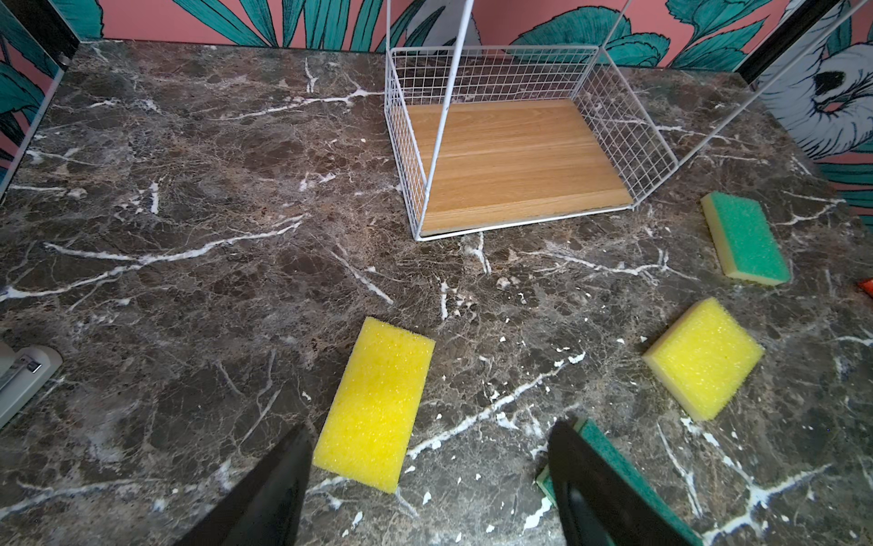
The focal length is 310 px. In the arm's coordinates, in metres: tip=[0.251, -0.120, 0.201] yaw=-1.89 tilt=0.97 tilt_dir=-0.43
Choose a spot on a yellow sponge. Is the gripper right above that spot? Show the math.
Yellow sponge: at (362, 444)
Where the gripper would land: (391, 441)
Error right in the picture ≈ -0.022 m
Error up in the picture ≈ -0.002 m
Picture right, in the arm's axes = (cos(yaw), sin(yaw)) = (cos(-1.89), sin(-1.89)) = (-0.314, -0.949)
Picture up, in the arm's axes = (-sin(yaw), cos(yaw)) = (0.949, -0.314)
Move = error right · picture right + error up · picture up = -0.022 · (-0.314, -0.949) + (-0.002) · (0.949, -0.314) = (0.005, 0.022) m
New position = tip + move = (0.251, -0.120) + (0.005, 0.022) = (0.256, -0.098) m
Distance to move = √(0.005² + 0.022²) = 0.023 m
Lined up (within 0.02 m)? 0.023 ≥ 0.02, so no
